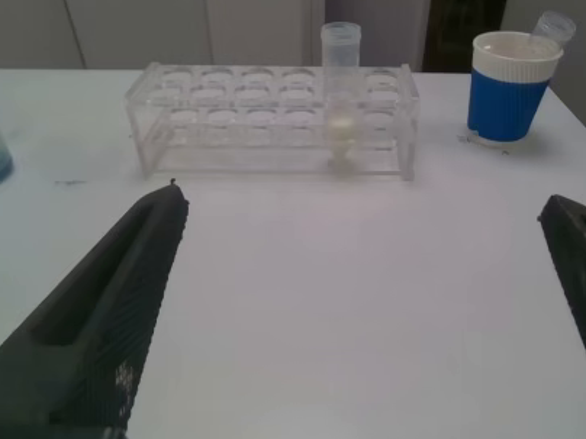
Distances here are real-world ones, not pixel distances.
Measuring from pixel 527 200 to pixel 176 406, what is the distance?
1.015 ft

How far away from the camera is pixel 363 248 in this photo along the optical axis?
342mm

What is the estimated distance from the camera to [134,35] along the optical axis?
139.0 cm

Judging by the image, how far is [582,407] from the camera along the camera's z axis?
239 millimetres

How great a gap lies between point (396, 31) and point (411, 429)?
3.739ft

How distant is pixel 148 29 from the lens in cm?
137.2

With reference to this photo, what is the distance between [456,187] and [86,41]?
4.470ft

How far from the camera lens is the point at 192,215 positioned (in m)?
0.380

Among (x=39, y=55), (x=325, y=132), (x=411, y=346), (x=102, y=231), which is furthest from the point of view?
(x=39, y=55)

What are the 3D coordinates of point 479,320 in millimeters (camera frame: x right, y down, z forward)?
(117, 64, 286)

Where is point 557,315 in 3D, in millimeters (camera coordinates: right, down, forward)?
(168, 61, 286)

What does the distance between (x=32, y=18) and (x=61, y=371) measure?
155.6cm

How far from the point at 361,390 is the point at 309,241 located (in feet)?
0.411

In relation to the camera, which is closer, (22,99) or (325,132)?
(325,132)

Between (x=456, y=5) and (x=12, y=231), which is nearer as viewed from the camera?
(x=12, y=231)

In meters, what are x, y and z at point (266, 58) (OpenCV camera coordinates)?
(-0.066, -0.410, 1.215)

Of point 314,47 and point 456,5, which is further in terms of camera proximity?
point 456,5

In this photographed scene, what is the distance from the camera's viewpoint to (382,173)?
16.36 inches

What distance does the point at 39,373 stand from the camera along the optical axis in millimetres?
74

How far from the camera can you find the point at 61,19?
4.559 ft

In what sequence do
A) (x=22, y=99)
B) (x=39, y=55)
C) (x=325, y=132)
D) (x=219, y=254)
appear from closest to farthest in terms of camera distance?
(x=219, y=254) < (x=325, y=132) < (x=22, y=99) < (x=39, y=55)

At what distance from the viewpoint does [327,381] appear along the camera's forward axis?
26.0cm

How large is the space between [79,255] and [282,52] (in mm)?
926
